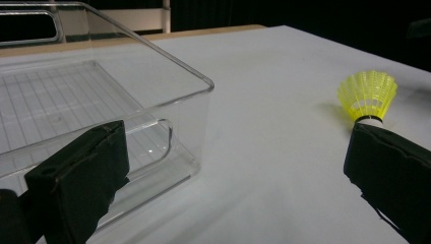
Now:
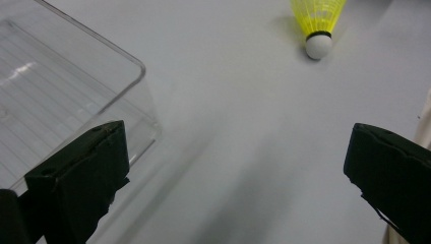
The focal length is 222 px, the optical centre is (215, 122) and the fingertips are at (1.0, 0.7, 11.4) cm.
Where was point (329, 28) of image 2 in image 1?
[380, 115]
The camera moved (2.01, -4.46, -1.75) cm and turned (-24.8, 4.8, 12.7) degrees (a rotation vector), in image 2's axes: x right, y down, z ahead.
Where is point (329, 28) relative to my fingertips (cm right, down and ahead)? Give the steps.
Match in image 1: (380, 115)
Lens distortion: small
Without the rotation = (380, 115) rotated by (24.8, -4.8, -12.7) degrees = (358, -25)
Parallax in y = -25 − 28 = -53 px
Pixels from centre = -25 − 122 = -147 px
Depth = (focal length × move down − pixels from centre × move ahead) ÷ parallax = (222 × (-4.46) − (-147) × (-1.75)) ÷ (-53) = (-990.12 − 257.25) ÷ (-53) = -1247.37 ÷ (-53) = 23.5 cm
Right of the camera ≈ 12.2 cm
Down from the camera ≈ -10.0 cm
Offset = (right, down, depth) − fingertips = (12.2, -10.0, 23.5) − (1.0, 0.7, 11.4) = (11.2, -10.7, 12.1) cm
If I closed now, would that point be between the fingertips? no
